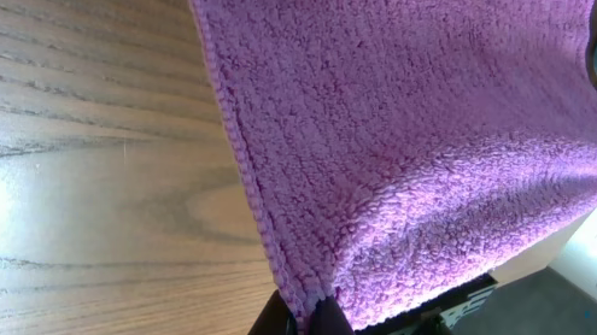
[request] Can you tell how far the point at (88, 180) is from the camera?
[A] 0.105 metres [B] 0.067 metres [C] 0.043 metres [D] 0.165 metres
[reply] D
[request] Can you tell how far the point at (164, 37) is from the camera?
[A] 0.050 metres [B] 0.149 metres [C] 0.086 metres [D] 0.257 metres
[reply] B
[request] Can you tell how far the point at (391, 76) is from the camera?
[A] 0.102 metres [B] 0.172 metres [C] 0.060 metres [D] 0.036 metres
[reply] B
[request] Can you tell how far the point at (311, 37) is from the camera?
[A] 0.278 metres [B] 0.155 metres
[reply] B
